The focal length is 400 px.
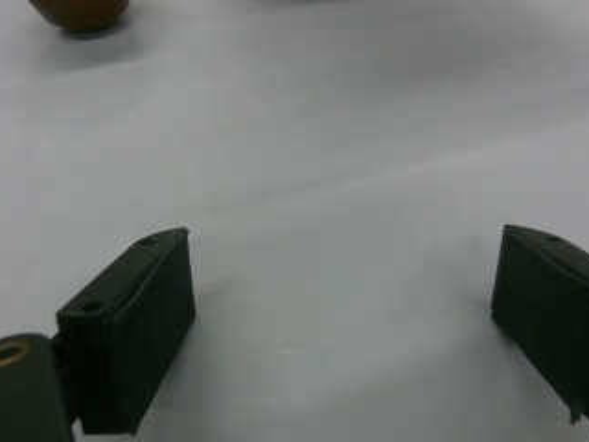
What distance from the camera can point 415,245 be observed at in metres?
0.12

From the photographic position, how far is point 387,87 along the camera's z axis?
0.16 meters

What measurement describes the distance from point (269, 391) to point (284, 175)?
0.07 meters

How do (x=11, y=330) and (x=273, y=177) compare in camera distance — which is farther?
(x=273, y=177)

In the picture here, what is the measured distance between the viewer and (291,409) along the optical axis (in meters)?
0.09

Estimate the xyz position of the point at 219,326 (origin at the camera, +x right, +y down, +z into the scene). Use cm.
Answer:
(-1.9, 2.7, 10.3)

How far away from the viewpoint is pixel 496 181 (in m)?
0.13

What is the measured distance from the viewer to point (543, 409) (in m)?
0.08

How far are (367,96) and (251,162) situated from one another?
5.5 centimetres

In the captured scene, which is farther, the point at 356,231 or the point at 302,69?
the point at 302,69

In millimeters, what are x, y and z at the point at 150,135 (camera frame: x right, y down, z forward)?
(-51, -31, 145)

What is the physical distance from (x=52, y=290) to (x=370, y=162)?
4.00 inches

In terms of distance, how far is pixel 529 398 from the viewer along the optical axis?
8.4 cm

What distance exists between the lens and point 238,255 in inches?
4.52

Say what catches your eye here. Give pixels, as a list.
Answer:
- brown capsule (89, 10)

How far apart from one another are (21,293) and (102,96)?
0.08 metres

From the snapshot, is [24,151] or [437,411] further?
[24,151]

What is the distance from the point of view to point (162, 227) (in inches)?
4.79
